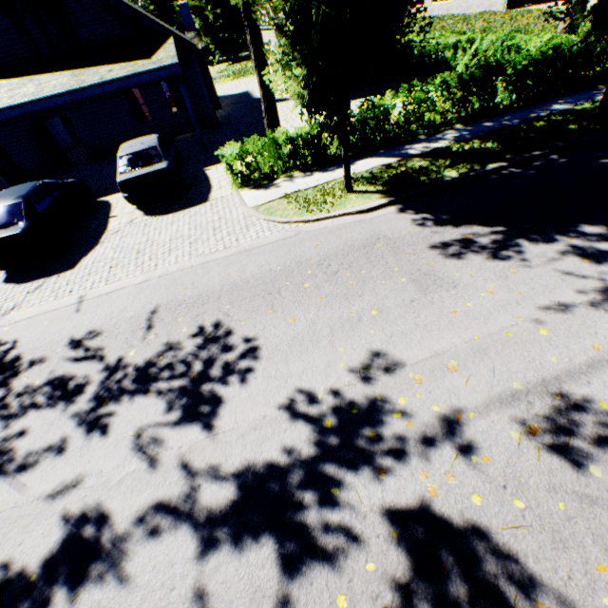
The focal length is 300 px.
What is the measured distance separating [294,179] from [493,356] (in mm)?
7820

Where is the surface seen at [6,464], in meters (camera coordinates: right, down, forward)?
(-4.42, 2.38, 4.51)

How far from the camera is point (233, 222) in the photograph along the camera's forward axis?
8508 mm

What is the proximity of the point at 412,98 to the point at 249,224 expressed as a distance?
6939mm

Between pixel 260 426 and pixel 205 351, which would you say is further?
pixel 205 351

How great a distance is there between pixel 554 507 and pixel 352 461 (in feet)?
6.69

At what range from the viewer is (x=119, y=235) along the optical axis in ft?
30.6

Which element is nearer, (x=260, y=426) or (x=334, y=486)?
(x=334, y=486)

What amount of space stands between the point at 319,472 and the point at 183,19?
23.9 meters

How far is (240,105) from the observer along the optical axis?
1995 centimetres

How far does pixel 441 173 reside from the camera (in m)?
8.27

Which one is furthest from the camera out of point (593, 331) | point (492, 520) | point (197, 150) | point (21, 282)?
point (197, 150)

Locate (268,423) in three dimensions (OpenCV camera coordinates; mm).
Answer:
(-495, 1658, 4227)

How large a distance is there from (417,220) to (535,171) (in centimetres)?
356

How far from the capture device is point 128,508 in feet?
12.4

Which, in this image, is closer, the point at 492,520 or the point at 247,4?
the point at 492,520

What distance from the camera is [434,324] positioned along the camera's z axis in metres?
4.91

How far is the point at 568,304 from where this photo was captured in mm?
4719

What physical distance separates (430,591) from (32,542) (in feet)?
15.0

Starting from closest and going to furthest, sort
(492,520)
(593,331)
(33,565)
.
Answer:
(492,520) < (33,565) < (593,331)

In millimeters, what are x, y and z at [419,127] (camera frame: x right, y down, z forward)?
(3844, -5869, 10125)

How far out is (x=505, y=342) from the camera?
4.46 metres

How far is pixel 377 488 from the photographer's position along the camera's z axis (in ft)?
11.3
